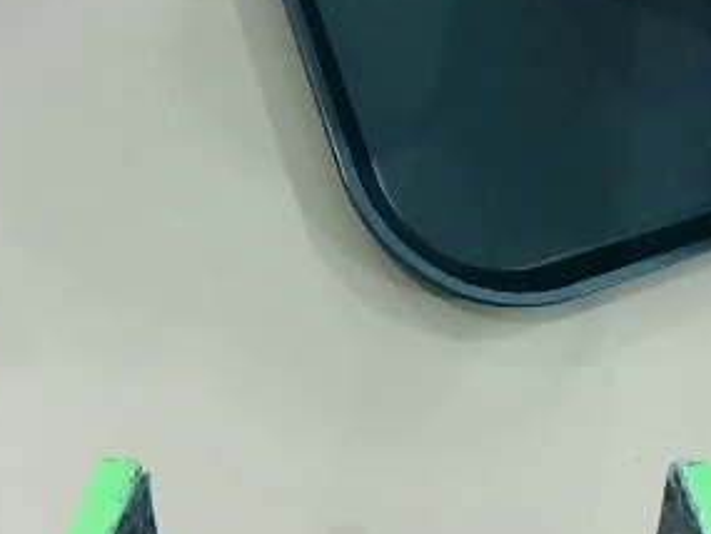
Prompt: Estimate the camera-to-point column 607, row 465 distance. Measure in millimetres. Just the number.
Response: 291

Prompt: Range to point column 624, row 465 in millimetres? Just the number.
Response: 291

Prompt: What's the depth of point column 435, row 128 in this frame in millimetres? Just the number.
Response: 300

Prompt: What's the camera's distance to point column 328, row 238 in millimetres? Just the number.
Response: 288

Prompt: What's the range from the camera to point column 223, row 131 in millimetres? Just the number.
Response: 289

